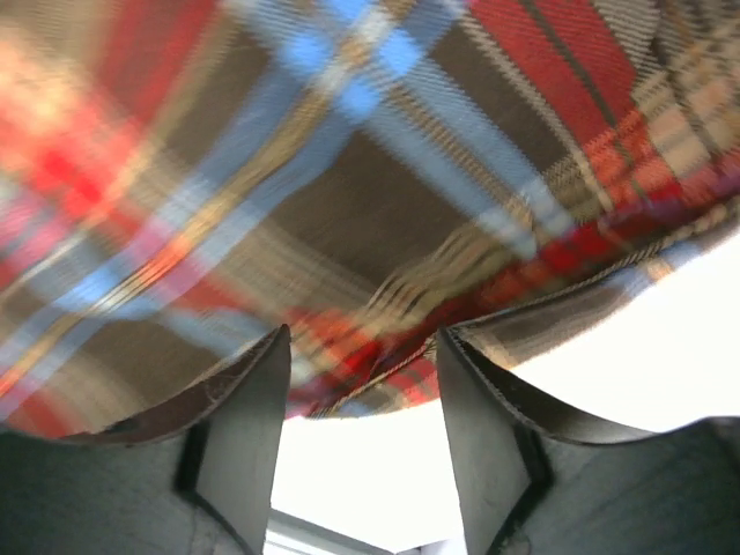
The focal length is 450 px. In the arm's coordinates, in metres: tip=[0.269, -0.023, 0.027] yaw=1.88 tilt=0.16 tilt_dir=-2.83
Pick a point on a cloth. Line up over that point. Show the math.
Cloth: pixel (363, 174)
Where the gripper would land: (362, 318)
Gap right in the image ≈ 0.001 m
Gap up in the image ≈ 0.056 m
Image right, in the arm's axes = (cos(yaw), sin(yaw)) = (cos(1.88), sin(1.88)) = (-0.304, 0.953)
Image up, in the arm's axes = (-sin(yaw), cos(yaw)) = (-0.953, -0.304)
Move = gap right · image right + gap up · image up = 0.001 · (-0.304, 0.953) + 0.056 · (-0.953, -0.304) = (-0.054, -0.016) m
New position = tip + move = (0.269, -0.023) + (-0.054, -0.016) = (0.215, -0.039) m
Distance to move = √((-0.054)² + (-0.016)²) = 0.056 m
Already lined up (within 0.02 m)? 0.056 ≥ 0.02, so no
